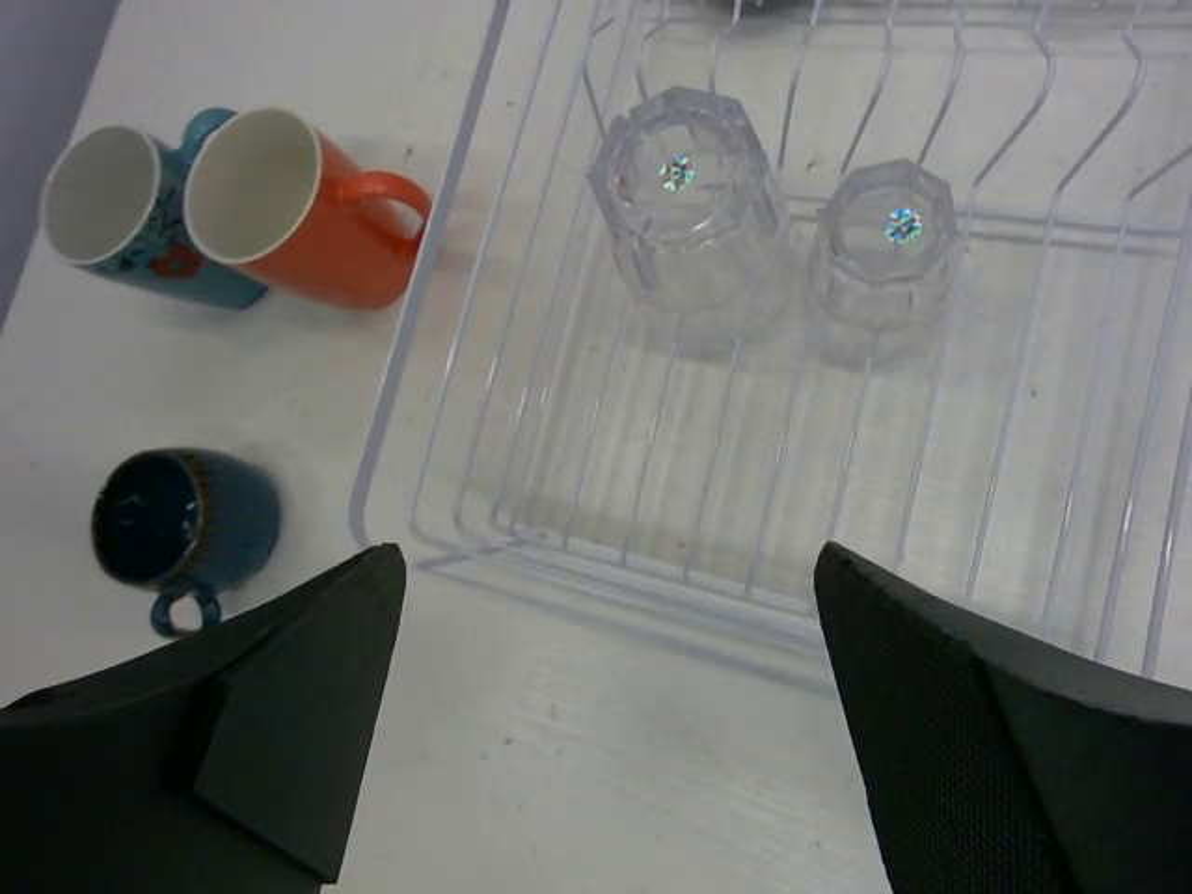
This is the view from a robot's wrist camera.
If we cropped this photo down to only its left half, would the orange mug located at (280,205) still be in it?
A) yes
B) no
A
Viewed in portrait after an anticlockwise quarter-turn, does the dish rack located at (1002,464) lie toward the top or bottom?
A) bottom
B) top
B
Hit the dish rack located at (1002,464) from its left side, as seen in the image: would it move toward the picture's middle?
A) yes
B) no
B
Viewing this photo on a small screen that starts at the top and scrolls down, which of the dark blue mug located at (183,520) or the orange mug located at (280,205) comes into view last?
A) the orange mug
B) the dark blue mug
B
